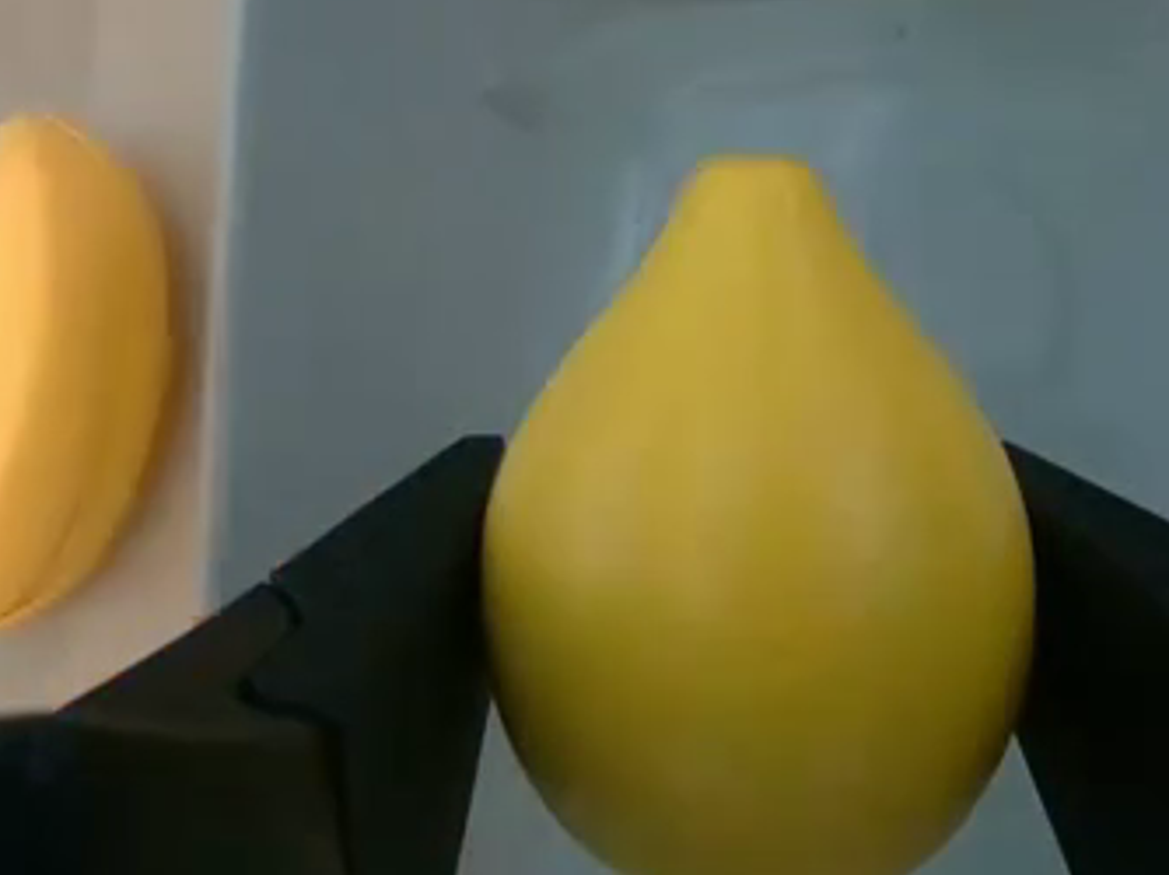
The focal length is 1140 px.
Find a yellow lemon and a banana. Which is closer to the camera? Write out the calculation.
Yellow lemon: at (754, 582), depth ≈ 7.6 cm
Banana: at (33, 414), depth ≈ 17.9 cm
Compare the depths: 7.6 < 17.9
Closer: yellow lemon
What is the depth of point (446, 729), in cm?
8.2
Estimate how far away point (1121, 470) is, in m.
0.166
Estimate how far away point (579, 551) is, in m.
0.080
